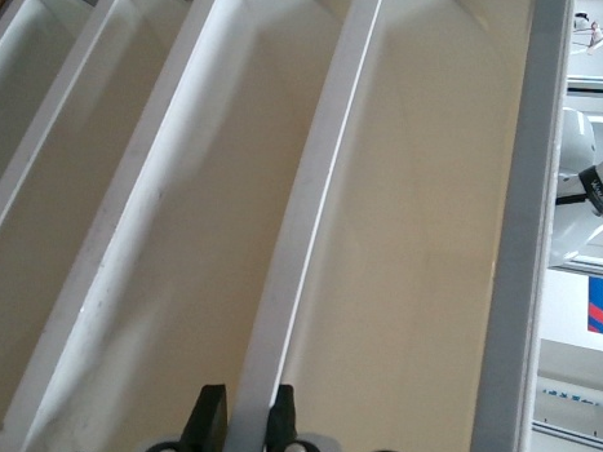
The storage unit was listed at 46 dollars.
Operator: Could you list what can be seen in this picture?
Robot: There are several pale drawer-like compartments with white and grey edges, black gripper fingers, a white rounded machine with a black band, and a blue and red patch in the background.
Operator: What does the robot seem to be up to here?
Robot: It seems to be reaching toward the edge of one of the pale compartments, perhaps to open or close it.
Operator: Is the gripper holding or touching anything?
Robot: It seems to be at a pale compartment's edge
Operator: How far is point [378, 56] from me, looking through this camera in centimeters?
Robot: 20.2
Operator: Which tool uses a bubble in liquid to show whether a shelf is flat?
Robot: A spirit level
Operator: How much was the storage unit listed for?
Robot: The storage unit was listed at 46 dollars.
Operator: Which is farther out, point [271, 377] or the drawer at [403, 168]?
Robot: drawer at [403, 168]
